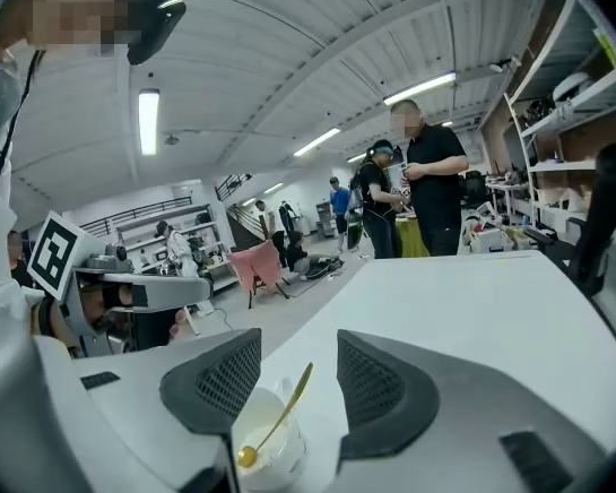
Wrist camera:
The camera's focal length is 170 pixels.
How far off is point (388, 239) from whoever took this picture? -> Somewhere near 158 centimetres.
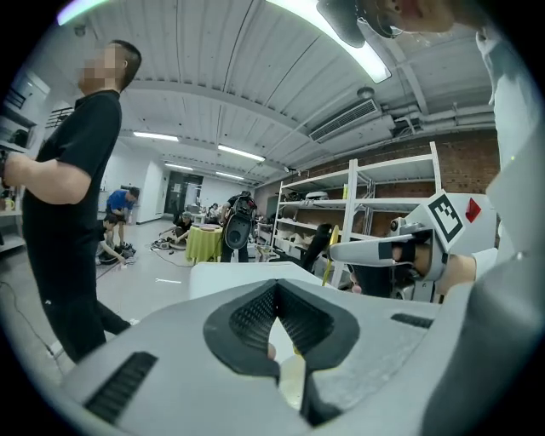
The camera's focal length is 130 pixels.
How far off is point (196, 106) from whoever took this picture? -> Somewhere near 185 centimetres.
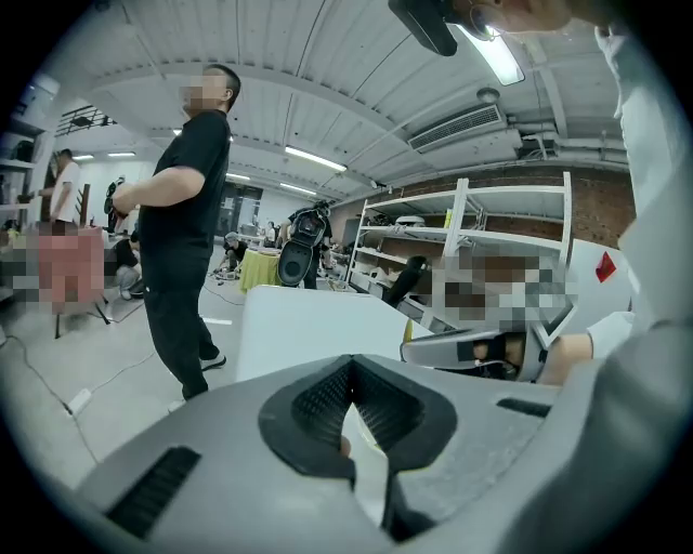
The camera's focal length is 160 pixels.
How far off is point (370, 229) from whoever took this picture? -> Somewhere near 296 centimetres.
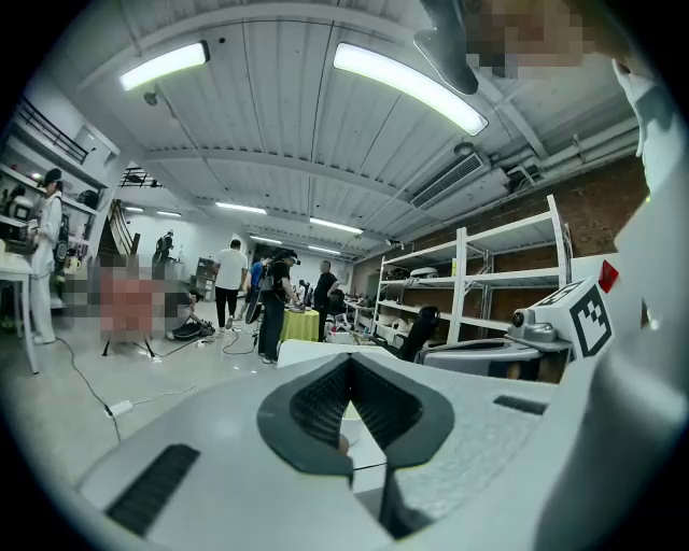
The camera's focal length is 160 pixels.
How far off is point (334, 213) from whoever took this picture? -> Somewhere near 392 centimetres.
